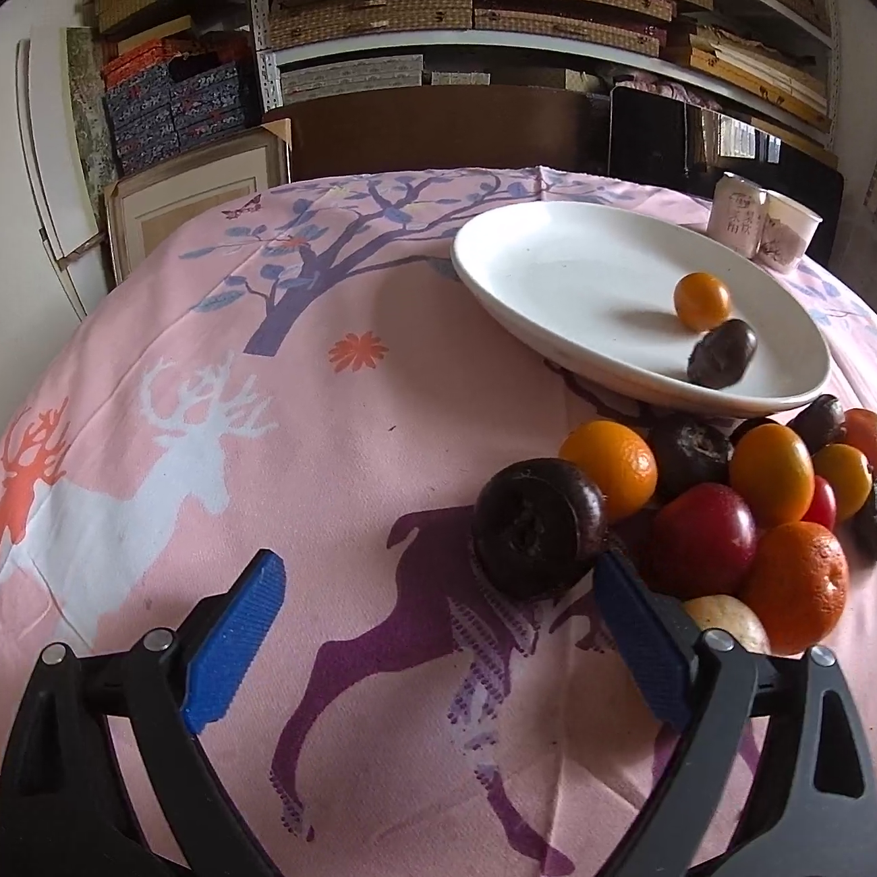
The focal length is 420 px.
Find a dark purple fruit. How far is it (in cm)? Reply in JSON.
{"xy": [721, 353], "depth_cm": 15.8}
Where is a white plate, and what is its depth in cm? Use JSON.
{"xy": [511, 270], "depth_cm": 25.5}
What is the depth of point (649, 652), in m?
0.07
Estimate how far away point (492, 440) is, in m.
0.17
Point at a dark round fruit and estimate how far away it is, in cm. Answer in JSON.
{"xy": [538, 530], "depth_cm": 11.7}
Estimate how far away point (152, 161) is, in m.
0.86
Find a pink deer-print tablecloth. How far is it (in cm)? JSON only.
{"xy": [307, 439], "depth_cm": 17.5}
